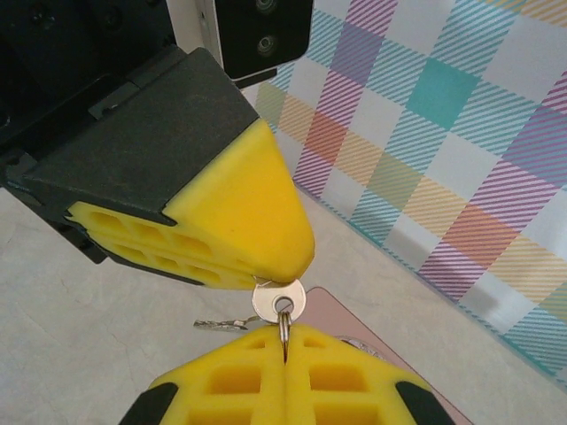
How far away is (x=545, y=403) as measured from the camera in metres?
0.511

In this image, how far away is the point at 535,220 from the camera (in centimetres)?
52.5

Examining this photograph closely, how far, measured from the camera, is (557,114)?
18.47 inches

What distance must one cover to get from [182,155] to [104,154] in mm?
18

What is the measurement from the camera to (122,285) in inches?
19.38

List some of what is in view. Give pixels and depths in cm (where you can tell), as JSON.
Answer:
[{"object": "thin wire ring", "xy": [283, 321]}, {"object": "small silvery metal key", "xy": [276, 300], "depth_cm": 9.3}]

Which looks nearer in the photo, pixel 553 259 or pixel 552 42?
pixel 552 42

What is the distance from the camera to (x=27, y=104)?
0.092m

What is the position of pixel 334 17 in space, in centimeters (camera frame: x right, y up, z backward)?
(10.3, 36.6, -64.4)

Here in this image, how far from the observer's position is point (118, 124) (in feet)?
0.277

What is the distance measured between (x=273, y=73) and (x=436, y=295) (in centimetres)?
59.0

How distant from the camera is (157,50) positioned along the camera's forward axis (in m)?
0.107

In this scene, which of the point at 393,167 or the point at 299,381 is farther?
the point at 393,167

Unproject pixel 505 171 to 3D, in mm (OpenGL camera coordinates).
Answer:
(348, 65, -532)

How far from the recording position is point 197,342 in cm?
45.5

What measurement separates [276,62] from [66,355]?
42.1 centimetres

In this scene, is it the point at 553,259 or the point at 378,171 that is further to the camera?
the point at 378,171

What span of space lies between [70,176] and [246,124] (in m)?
0.042
